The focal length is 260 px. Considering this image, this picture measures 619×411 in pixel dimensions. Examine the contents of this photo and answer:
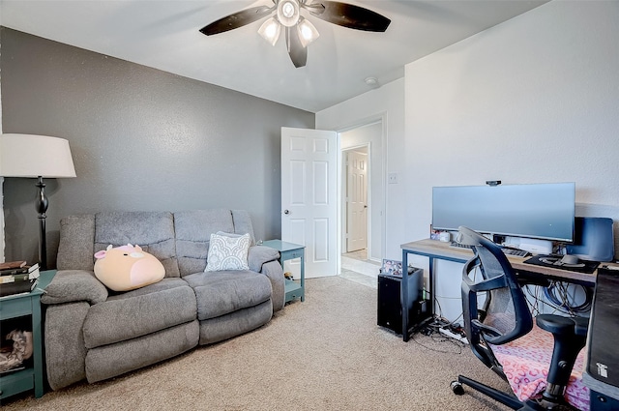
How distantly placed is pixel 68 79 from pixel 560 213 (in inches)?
156

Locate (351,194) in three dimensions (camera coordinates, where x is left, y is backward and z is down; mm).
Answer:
(-891, -5508, -225)

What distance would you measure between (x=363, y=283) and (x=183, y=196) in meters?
2.47

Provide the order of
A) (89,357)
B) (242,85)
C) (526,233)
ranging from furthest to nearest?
(242,85) → (526,233) → (89,357)

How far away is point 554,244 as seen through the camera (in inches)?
68.4

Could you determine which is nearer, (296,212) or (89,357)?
(89,357)

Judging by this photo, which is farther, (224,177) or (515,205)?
(224,177)

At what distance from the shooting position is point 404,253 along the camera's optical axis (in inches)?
83.0

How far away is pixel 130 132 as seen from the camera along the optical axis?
2.61 m

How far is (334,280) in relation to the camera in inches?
140

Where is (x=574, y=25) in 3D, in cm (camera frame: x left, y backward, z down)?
(-176, -173, -120)

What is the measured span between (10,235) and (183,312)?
164 centimetres

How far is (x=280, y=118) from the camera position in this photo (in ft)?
12.3

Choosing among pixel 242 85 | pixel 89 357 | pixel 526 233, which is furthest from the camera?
pixel 242 85

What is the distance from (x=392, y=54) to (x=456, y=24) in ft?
1.83

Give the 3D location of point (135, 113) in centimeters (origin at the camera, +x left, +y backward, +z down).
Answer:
(176, -264, -93)

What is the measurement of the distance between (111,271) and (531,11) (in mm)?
3542

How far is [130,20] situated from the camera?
78.5 inches

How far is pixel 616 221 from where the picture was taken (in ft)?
5.24

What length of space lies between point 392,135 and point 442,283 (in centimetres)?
169

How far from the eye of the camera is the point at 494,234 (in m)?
1.97

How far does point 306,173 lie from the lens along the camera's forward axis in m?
3.65
